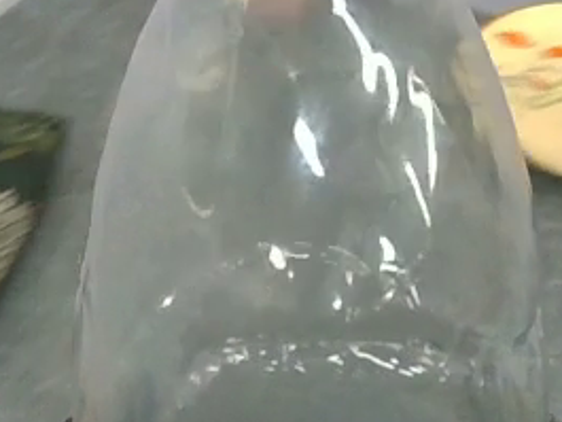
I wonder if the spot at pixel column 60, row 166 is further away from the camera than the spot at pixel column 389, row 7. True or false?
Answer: True.
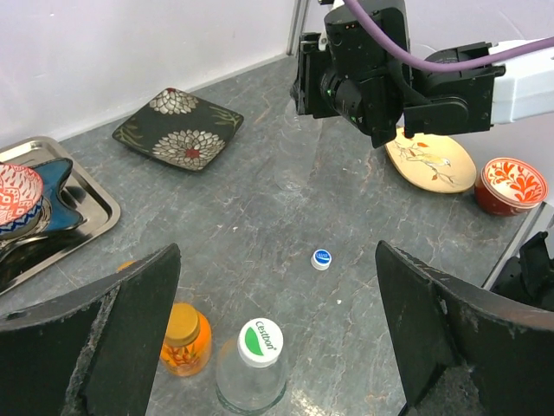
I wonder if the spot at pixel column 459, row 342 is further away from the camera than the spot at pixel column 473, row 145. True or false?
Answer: False.
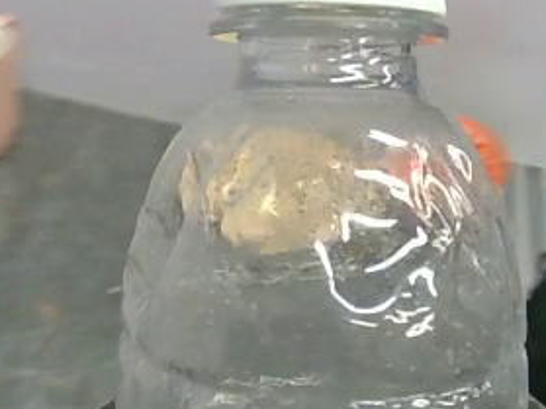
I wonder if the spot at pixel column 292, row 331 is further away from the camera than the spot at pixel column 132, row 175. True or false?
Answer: False.
